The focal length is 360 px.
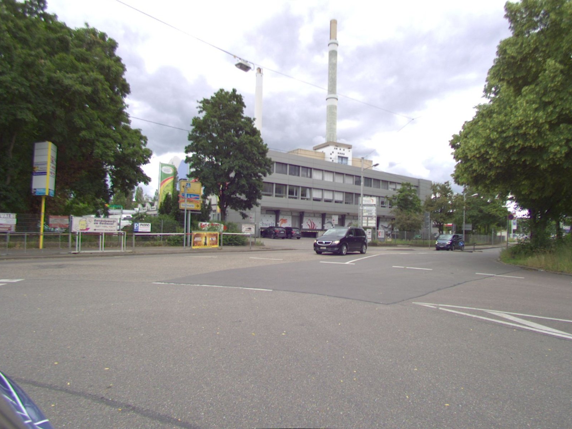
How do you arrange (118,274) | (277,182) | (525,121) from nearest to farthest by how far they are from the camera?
(118,274)
(525,121)
(277,182)

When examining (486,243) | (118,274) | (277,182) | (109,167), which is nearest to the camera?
(118,274)

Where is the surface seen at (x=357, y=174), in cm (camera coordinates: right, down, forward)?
(1267, -682, 6309)

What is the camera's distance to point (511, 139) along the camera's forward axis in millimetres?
14523

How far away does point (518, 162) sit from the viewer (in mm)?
17065

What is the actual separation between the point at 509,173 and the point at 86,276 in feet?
60.9

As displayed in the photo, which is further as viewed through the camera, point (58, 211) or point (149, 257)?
point (58, 211)

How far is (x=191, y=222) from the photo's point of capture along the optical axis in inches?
938

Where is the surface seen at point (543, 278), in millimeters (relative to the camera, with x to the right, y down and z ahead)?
(8884, 2143, 12102)

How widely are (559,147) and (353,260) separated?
921 centimetres

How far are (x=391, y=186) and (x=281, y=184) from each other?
26925 mm

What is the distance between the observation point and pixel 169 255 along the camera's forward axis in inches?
685

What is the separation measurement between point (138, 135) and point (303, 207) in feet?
115

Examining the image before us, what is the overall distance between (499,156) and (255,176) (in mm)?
16740

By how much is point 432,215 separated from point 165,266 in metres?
50.0

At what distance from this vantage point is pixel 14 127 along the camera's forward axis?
17.3 metres

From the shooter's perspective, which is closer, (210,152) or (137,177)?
(137,177)

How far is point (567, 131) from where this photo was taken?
13.8 metres

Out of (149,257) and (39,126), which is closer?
(149,257)

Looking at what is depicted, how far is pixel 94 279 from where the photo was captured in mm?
8924

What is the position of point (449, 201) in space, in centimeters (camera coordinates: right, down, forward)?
(2485, -197, 5339)

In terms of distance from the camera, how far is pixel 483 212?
72.2 m

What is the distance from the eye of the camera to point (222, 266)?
40.9 feet
